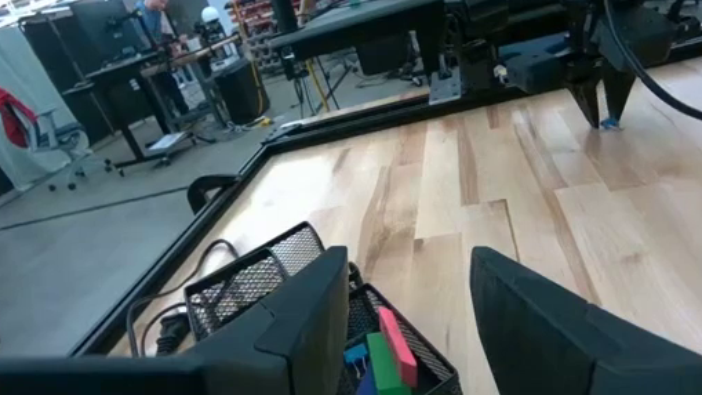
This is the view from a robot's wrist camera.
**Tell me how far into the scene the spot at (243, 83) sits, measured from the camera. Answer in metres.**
Around 3.8 m

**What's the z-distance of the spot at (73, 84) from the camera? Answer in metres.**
Around 3.9 m

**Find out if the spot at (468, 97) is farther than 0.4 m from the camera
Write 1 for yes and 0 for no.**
1

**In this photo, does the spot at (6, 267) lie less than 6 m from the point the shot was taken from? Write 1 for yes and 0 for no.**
1

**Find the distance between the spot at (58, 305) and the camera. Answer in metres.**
Around 2.4 m

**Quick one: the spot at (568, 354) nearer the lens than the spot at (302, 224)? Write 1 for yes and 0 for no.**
1

